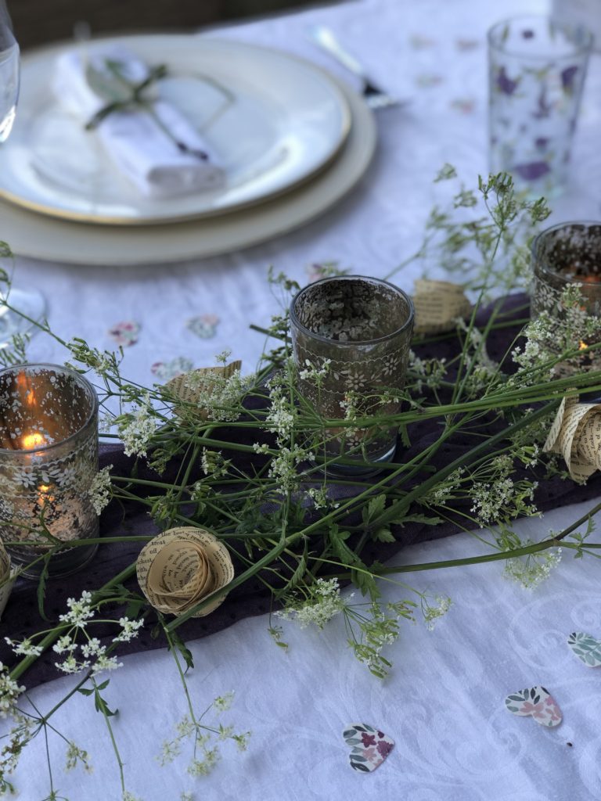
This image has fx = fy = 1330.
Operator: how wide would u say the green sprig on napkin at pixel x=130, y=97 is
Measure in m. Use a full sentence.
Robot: Side to side, the width of the green sprig on napkin at pixel x=130, y=97 is about 0.064 meters.
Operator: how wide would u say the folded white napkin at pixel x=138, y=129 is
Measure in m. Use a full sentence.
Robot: Side to side, the width of the folded white napkin at pixel x=138, y=129 is about 0.051 meters.
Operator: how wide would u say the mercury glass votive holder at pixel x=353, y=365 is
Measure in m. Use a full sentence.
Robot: Side to side, the width of the mercury glass votive holder at pixel x=353, y=365 is about 0.055 meters.
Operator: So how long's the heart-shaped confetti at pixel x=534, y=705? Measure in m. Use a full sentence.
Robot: The longest visible dimension of the heart-shaped confetti at pixel x=534, y=705 is 0.026 meters.
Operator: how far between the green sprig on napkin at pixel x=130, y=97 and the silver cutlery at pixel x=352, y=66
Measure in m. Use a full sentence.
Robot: The 3D distance between the green sprig on napkin at pixel x=130, y=97 and the silver cutlery at pixel x=352, y=66 comes to 0.187 meters.
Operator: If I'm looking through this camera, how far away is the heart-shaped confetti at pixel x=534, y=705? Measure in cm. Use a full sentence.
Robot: In camera coordinates, the heart-shaped confetti at pixel x=534, y=705 has a depth of 60.3 centimeters.
